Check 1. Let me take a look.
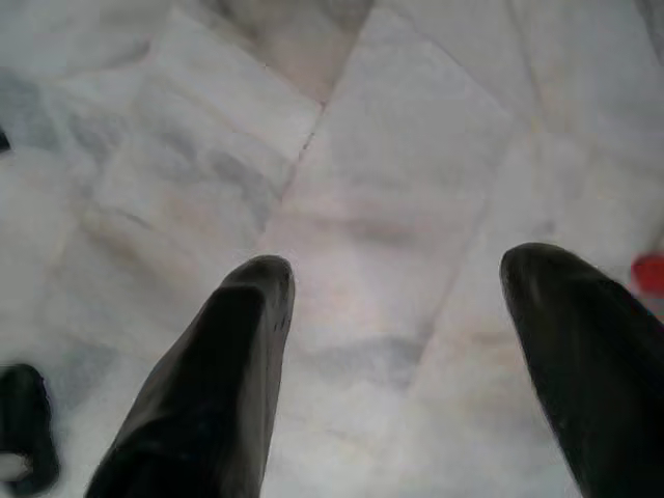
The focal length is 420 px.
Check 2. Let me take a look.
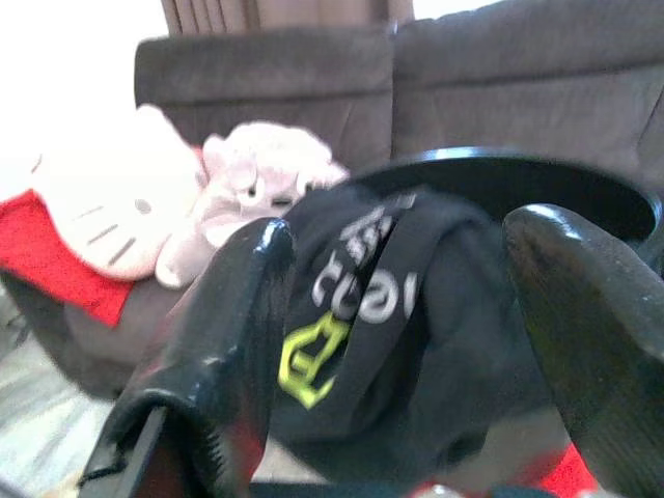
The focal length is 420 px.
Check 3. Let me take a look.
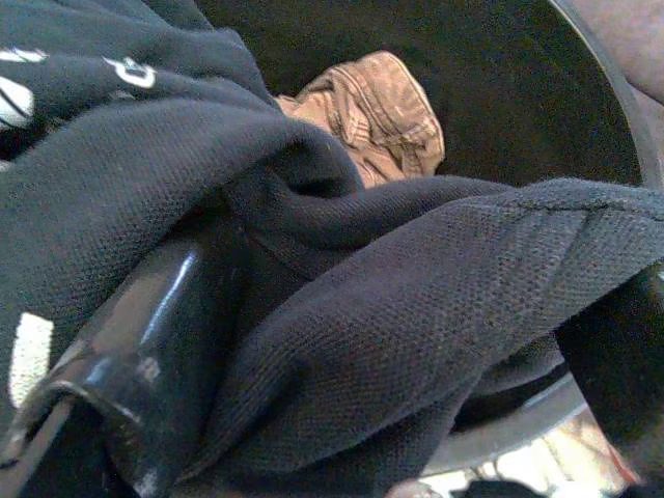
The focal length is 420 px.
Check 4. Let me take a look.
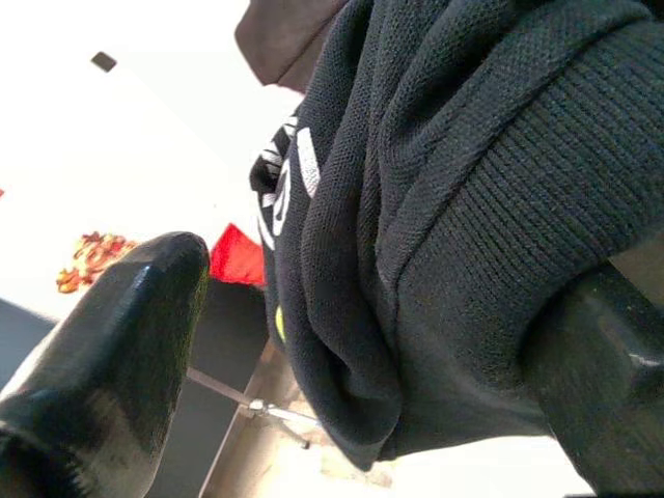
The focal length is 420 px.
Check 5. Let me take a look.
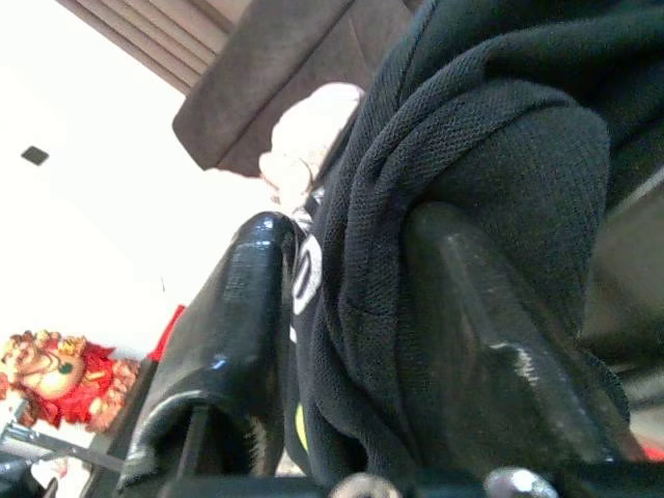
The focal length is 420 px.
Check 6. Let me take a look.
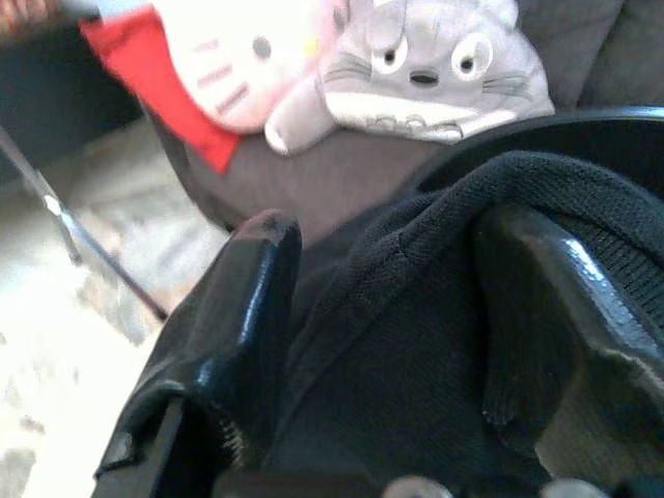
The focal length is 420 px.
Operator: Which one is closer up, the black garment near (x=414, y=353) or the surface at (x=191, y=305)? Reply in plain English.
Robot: The surface at (x=191, y=305) sits closer.
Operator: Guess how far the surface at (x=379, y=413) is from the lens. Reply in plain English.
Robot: 0.104 m.
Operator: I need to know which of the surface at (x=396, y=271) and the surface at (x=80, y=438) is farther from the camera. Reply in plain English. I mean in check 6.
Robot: I'd go with the surface at (x=80, y=438).
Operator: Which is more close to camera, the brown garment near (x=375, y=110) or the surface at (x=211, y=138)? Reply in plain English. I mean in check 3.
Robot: The surface at (x=211, y=138), I think.
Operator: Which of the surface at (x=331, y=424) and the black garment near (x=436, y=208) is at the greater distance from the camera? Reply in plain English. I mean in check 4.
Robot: The surface at (x=331, y=424) lies farther out.
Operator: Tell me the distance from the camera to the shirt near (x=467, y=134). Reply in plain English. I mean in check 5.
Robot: I'd estimate 0.085 m.
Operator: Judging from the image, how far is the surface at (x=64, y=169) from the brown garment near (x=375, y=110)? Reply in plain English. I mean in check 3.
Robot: Best guess: 0.232 m.
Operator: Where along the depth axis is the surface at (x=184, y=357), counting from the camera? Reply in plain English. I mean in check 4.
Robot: About 0.080 m.
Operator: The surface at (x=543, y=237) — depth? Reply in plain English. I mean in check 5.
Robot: It's 0.086 m away.
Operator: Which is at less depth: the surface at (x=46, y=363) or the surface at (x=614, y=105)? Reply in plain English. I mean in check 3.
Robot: It's the surface at (x=46, y=363).
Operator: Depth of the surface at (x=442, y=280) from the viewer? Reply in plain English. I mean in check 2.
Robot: 0.216 m, roughly.
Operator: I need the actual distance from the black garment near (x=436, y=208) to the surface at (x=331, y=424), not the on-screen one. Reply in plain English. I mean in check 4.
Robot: That's roughly 0.096 m.
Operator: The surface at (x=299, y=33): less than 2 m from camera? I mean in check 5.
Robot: yes
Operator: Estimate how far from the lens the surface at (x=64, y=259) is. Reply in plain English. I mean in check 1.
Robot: 0.621 m or so.
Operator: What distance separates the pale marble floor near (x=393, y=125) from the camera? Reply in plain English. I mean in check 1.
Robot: 0.683 m.
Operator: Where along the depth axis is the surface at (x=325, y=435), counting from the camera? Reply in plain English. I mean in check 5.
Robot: The surface at (x=325, y=435) sits about 0.116 m away.
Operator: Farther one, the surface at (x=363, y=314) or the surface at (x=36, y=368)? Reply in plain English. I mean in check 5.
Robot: The surface at (x=36, y=368) is the farther one.
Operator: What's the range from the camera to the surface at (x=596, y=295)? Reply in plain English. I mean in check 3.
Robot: It's 0.061 m away.
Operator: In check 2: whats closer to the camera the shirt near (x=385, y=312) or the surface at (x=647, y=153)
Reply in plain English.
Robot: The closer one is the shirt near (x=385, y=312).
